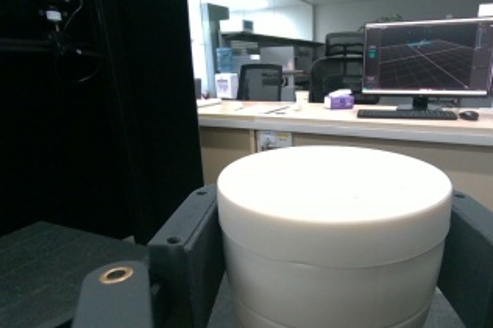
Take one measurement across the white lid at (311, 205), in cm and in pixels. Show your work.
Actual size: about 4.9 cm
Endpoints: (221, 202), (449, 210)
Size in the image = sqrt((449 - 221)^2 + (210 - 202)^2) = 228 px
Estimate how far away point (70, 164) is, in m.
1.29
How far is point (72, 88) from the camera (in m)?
1.24
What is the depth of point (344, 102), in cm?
194.4
